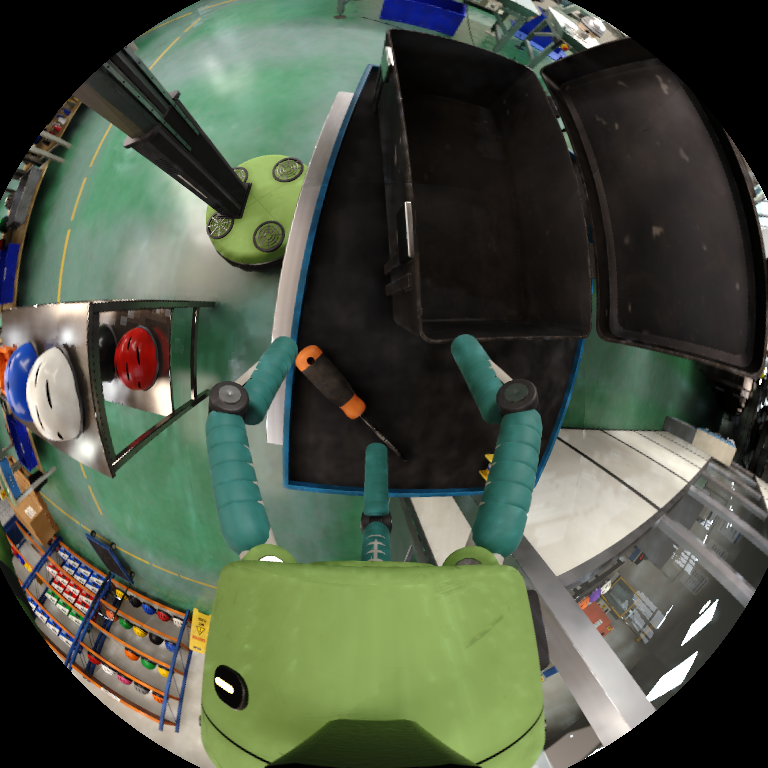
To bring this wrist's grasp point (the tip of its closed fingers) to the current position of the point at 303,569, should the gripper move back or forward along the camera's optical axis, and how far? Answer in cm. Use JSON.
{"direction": "back", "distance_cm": 9.9}

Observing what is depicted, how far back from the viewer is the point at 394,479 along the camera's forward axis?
36.3 centimetres

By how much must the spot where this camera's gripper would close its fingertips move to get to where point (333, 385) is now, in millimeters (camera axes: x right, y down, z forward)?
(-51, -3, 151)

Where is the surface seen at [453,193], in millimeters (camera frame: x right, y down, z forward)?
(91, -248, 262)

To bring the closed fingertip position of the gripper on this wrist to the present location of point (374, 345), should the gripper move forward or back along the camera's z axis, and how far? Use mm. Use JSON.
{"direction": "forward", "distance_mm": 176}

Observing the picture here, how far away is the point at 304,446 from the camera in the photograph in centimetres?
32.6

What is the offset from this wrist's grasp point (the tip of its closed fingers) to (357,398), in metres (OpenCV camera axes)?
(-0.027, 0.012, 0.171)

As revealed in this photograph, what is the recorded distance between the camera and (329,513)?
4.957 ft

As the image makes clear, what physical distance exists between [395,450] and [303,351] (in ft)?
0.579

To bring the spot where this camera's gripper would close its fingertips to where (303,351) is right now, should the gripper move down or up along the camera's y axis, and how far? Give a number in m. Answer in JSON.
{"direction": "up", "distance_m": 0.040}

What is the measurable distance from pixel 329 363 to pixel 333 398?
0.040 meters

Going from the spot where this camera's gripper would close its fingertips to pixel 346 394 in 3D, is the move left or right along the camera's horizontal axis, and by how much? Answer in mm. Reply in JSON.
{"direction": "left", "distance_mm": 38}

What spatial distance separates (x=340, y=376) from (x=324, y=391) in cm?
2.5

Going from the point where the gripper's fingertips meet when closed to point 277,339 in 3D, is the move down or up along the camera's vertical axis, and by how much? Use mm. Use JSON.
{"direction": "up", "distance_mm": 25}

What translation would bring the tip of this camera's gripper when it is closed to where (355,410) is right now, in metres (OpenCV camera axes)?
(-0.029, 0.026, 0.168)

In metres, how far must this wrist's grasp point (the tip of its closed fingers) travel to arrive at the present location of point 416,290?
0.091

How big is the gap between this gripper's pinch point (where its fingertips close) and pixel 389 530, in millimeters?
74

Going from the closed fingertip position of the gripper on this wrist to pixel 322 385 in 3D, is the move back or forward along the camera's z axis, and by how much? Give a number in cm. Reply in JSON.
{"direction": "forward", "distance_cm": 14.8}

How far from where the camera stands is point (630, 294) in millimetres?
188

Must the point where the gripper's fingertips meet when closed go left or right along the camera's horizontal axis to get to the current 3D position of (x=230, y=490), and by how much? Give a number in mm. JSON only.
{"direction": "left", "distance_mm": 34}
